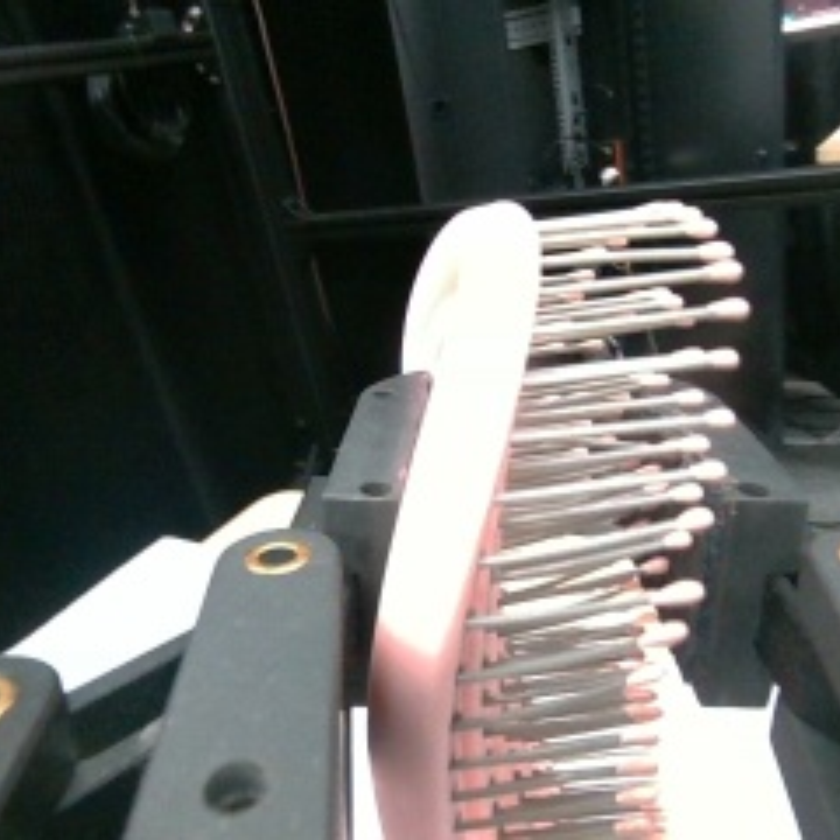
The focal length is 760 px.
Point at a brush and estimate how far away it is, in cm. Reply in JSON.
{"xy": [561, 470], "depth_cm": 9.1}
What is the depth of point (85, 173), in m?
1.16
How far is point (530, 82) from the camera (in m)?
1.82
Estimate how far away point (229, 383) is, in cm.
142.5
